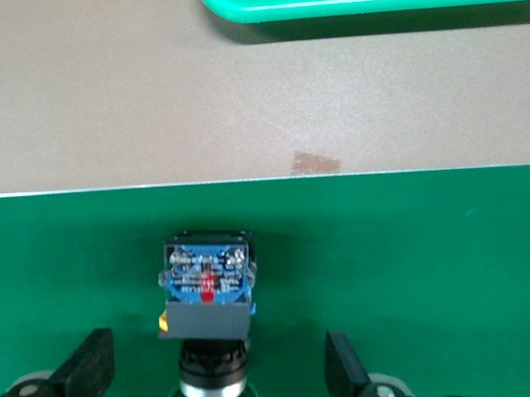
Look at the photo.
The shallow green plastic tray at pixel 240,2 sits 179 millimeters from the gripper's fingertips.
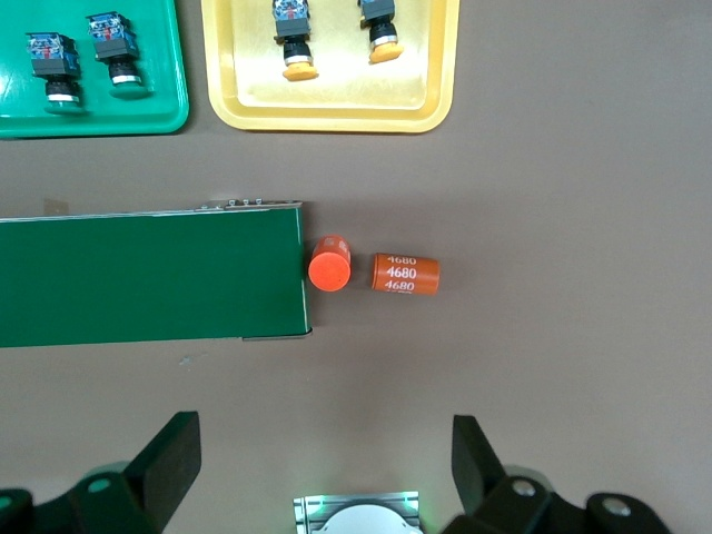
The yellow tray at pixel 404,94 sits 427 millimeters from the gripper's fingertips.
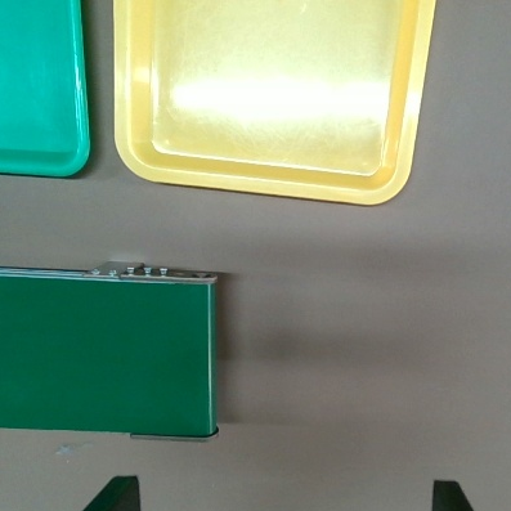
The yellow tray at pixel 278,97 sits 390 millimeters from the gripper's fingertips.
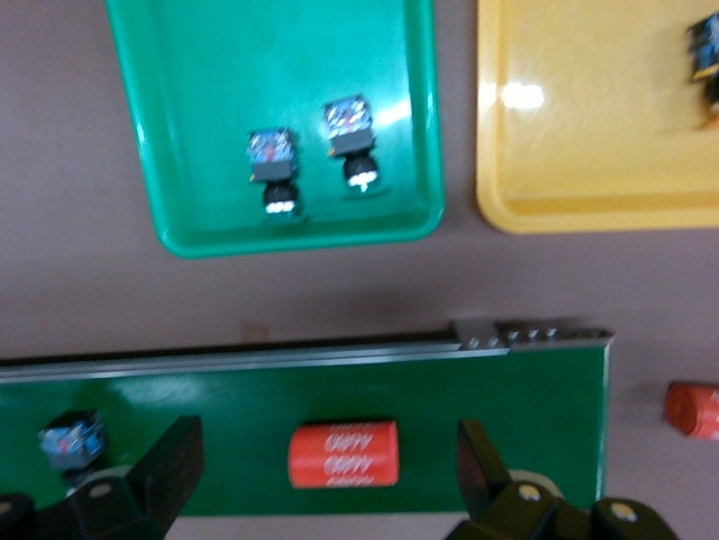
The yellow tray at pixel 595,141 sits 321 millimeters from the gripper's fingertips.
